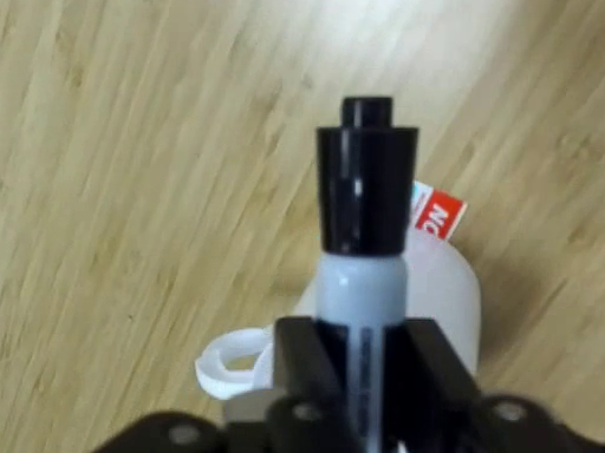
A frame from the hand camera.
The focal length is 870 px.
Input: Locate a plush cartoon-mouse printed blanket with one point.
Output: not visible
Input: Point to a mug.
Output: x=449, y=297
